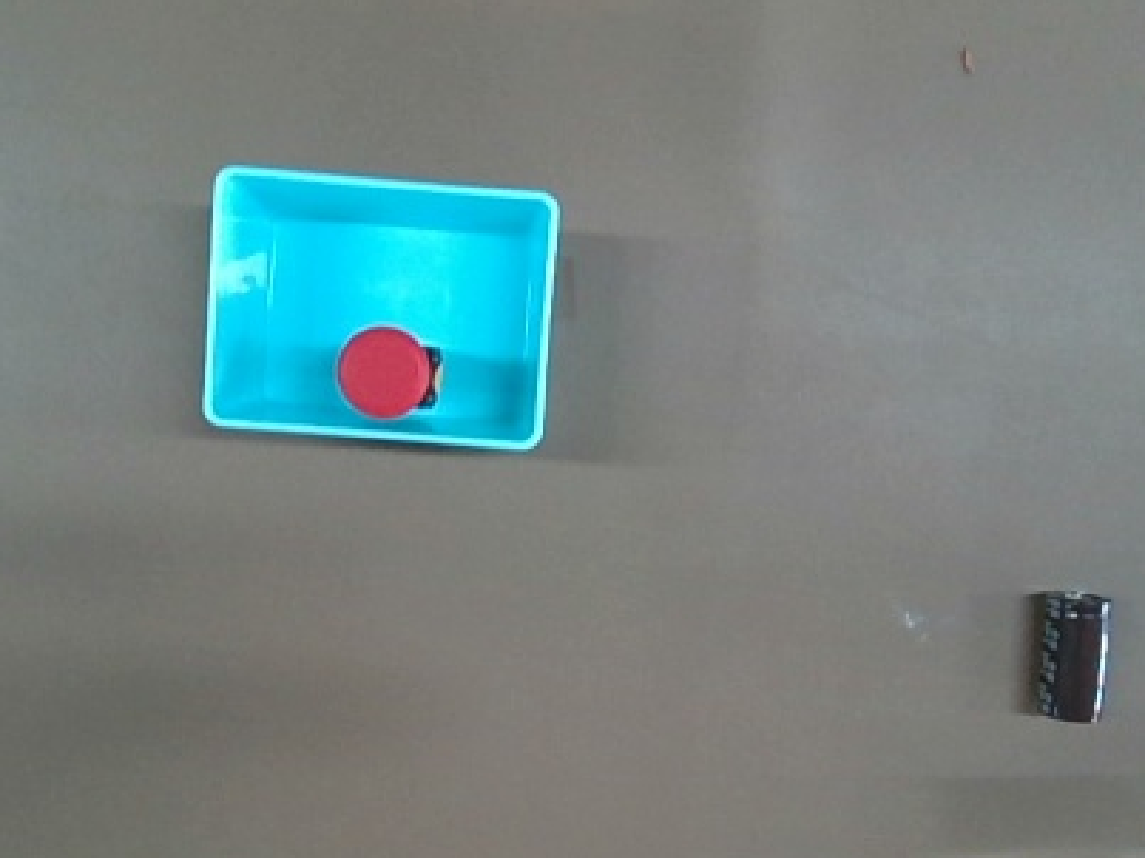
Work out how far the red button is from the camera's viewpoint. Measure in centimetres.

45.7 cm

Along the viewing direction, how far away is the cyan box, in centimetres?

46.3 cm

Please estimate how far the cyan box at (379, 186) lies from the red button at (384, 370). Measure in centimetres.

7.9 cm

